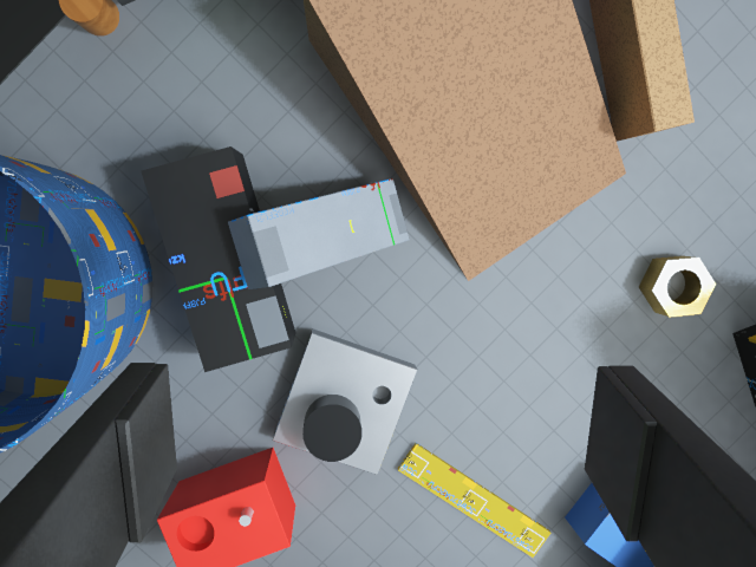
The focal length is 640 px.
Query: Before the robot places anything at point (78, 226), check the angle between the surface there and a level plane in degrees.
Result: About 90°
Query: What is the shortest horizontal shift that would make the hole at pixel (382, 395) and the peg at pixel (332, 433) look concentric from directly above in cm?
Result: About 4cm
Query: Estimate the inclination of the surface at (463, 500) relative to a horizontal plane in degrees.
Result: About 0°
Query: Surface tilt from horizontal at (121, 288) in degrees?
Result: About 89°
